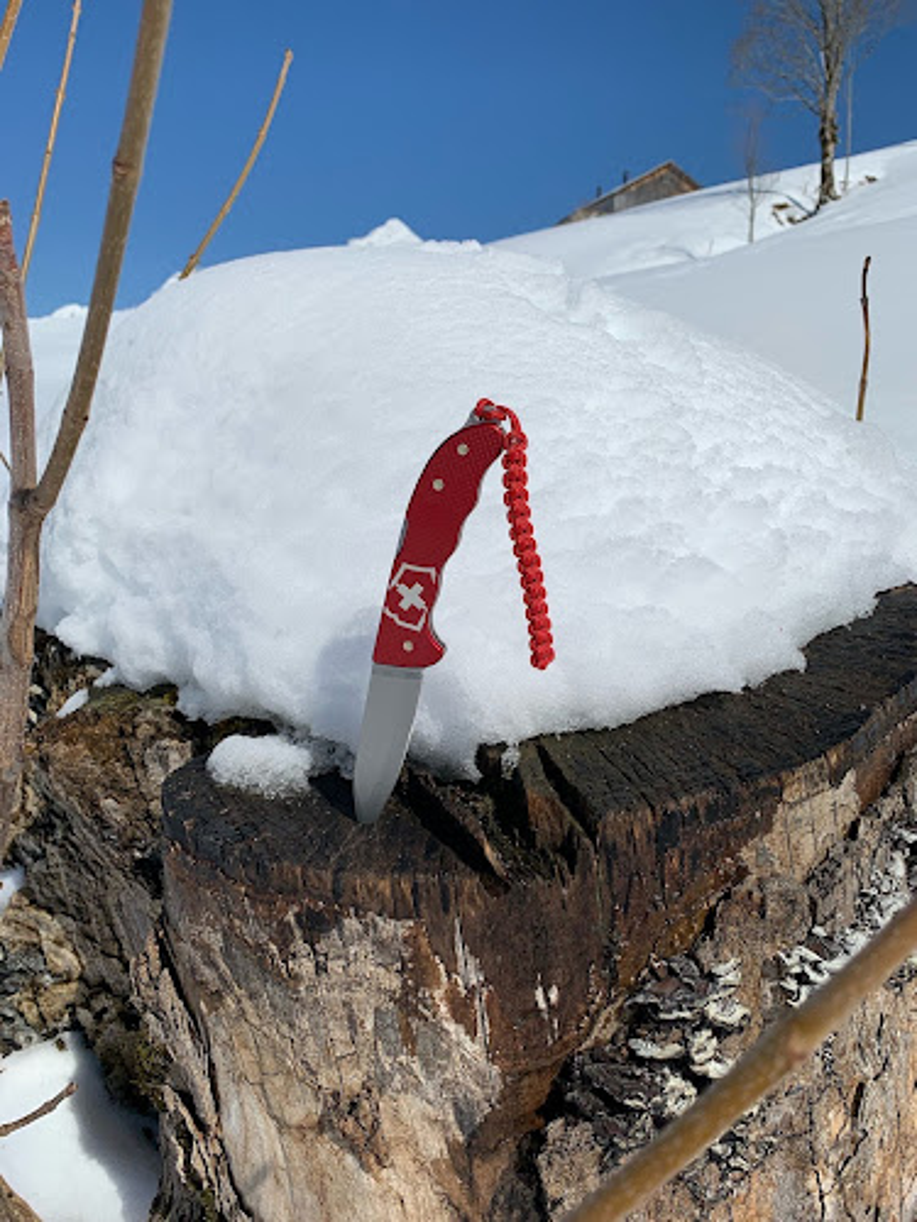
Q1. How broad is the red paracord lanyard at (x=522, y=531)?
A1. 0.5 inches

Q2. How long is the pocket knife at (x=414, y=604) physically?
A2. 8.2 inches

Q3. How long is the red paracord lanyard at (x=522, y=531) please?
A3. 5.2 inches

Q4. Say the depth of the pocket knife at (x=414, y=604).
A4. 25.8 inches

